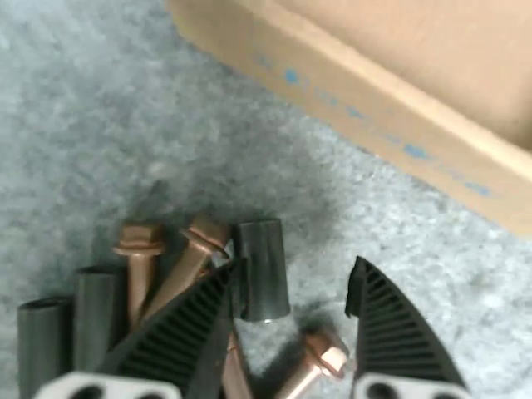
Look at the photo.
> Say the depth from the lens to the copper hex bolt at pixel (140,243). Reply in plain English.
The copper hex bolt at pixel (140,243) appears at a camera distance of 13.2 centimetres.
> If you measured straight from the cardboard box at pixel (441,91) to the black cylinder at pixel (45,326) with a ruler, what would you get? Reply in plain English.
Straight-line distance, the cardboard box at pixel (441,91) to the black cylinder at pixel (45,326): 16.7 centimetres.
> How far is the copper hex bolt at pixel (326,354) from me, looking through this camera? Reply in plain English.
The z-distance from the camera to the copper hex bolt at pixel (326,354) is 13.0 centimetres.
